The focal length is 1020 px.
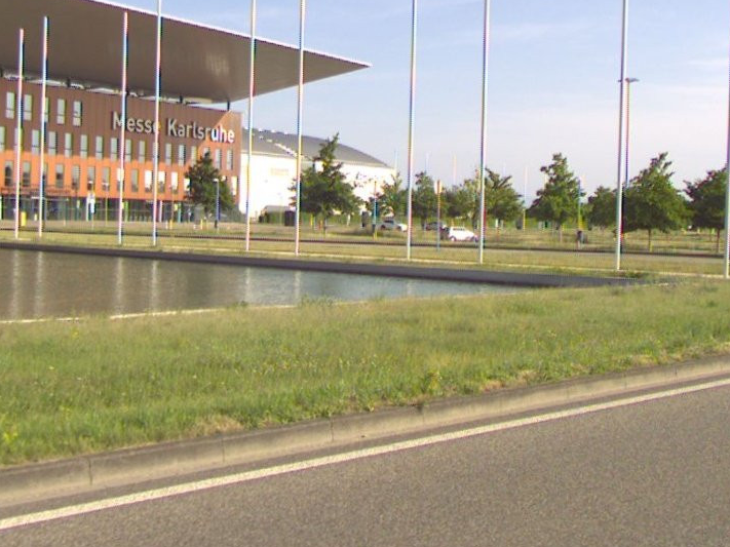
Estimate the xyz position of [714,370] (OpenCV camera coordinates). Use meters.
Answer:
(3.64, 0.98, 11.24)

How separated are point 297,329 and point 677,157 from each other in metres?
66.5

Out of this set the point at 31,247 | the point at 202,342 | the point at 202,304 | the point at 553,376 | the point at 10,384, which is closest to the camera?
the point at 553,376

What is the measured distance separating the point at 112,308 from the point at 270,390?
750cm

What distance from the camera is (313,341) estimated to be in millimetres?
14470

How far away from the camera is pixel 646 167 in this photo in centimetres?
7707

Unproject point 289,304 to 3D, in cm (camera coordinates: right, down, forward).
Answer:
(-148, 56, 1961)

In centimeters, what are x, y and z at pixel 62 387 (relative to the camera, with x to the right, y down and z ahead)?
(-319, 116, 1052)

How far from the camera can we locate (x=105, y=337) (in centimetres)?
1384

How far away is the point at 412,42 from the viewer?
42.8m

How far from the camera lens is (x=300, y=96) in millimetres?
44289

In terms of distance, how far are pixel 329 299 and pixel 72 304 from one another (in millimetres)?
5832

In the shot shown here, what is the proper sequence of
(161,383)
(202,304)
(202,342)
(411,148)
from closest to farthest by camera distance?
(161,383)
(202,342)
(202,304)
(411,148)

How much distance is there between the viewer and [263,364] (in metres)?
12.7

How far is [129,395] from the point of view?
10764 mm

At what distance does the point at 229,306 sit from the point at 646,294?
10.1 m

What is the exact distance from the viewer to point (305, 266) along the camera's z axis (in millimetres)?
41818

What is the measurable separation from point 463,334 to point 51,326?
6199 mm

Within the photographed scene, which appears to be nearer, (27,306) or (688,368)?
(688,368)

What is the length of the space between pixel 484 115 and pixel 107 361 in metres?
29.4

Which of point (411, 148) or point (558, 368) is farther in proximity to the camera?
point (411, 148)

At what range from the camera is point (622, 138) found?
3814 cm

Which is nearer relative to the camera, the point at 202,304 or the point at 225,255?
the point at 202,304
